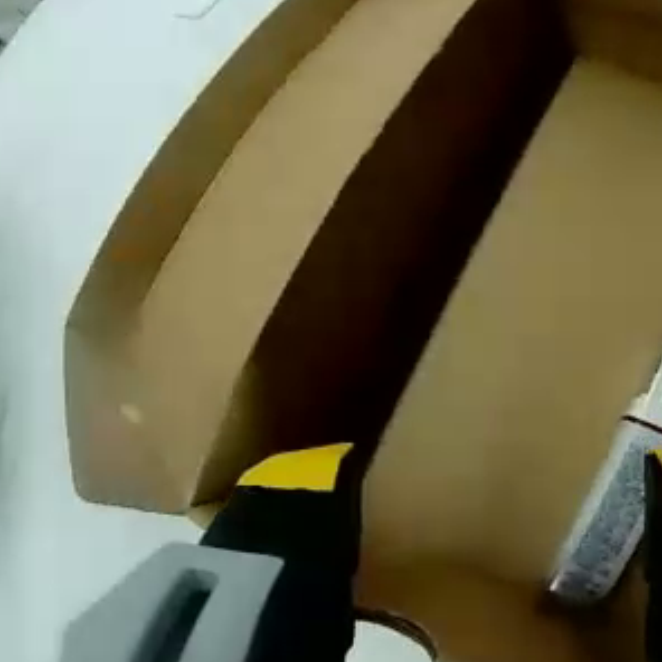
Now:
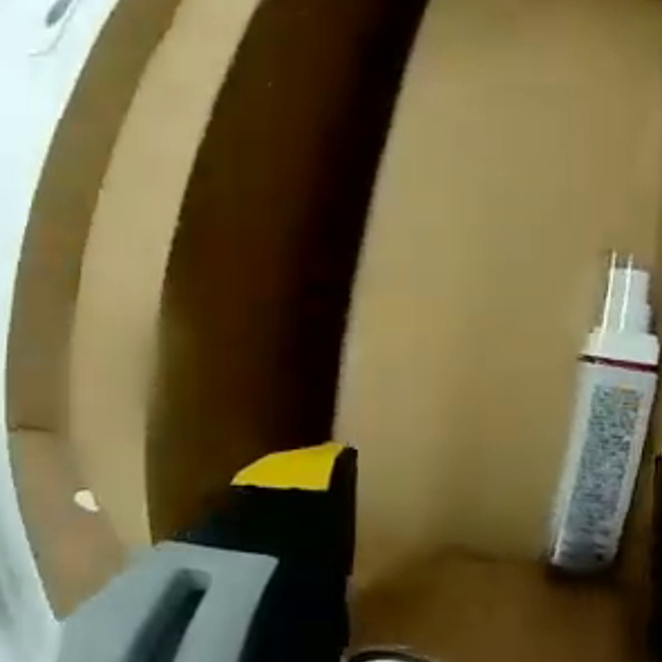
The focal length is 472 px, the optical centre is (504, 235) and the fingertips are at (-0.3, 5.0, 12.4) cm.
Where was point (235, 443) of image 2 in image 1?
[299, 424]
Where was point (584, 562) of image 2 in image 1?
[579, 594]
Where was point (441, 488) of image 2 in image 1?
[471, 513]
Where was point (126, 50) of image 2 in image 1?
[281, 46]
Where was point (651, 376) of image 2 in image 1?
out of view
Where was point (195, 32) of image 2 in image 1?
[360, 55]
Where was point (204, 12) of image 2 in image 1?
[368, 38]
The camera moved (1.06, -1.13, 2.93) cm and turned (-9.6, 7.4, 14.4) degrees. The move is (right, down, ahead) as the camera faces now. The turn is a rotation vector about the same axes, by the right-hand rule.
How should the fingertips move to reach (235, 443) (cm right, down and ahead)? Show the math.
In image 1: (299, 424)
Lens distortion: too large to triangulate
Estimated depth ≈ 12.9 cm
Right of the camera ≈ -9.1 cm
Down from the camera ≈ 7.0 cm
From the fingertips = (right, down, depth) − fingertips = (-9.1, 7.0, 12.9) − (-0.3, 5.0, 12.4) = (-8.8, 2.0, 0.5) cm
Is that point where the fingertips would close? no
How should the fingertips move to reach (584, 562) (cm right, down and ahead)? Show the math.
In image 1: (579, 594)
Lens distortion: too large to triangulate
Estimated depth ≈ 14.0 cm
Right of the camera ≈ 2.9 cm
Down from the camera ≈ 11.9 cm
From the fingertips = (right, down, depth) − fingertips = (2.9, 11.9, 14.0) − (-0.3, 5.0, 12.4) = (3.2, 6.9, 1.6) cm
Is that point where the fingertips would close? no
